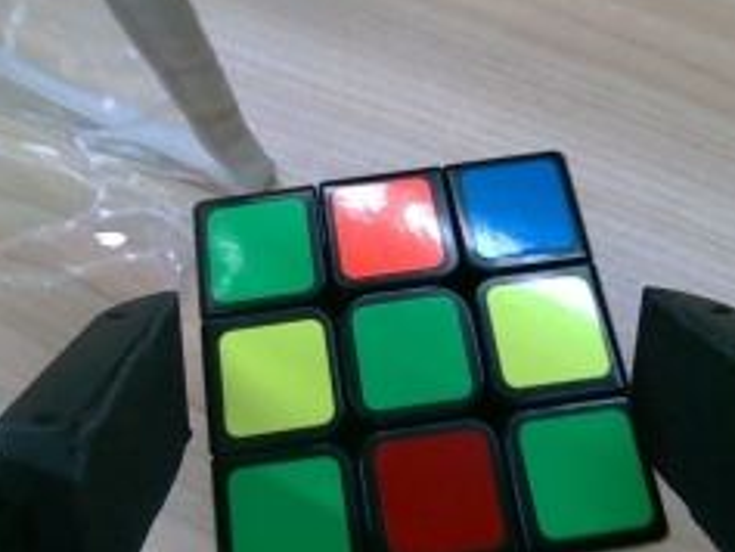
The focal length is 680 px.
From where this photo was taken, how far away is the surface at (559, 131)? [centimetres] 16.7 centimetres.
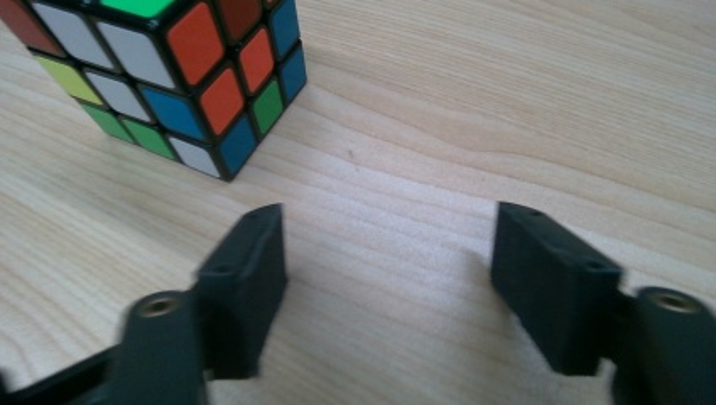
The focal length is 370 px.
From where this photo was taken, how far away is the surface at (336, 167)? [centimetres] 12.8 centimetres.
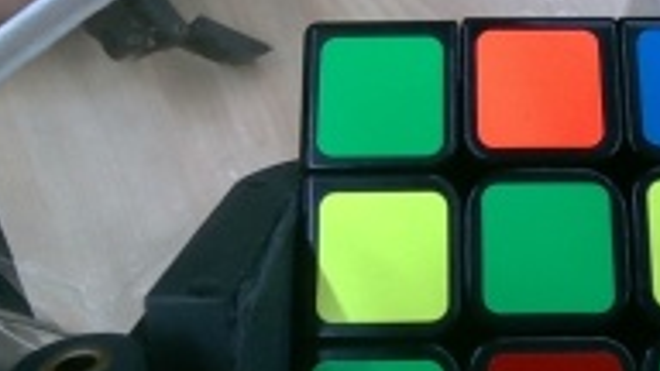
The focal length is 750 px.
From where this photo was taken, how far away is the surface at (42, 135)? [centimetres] 39.9 centimetres.
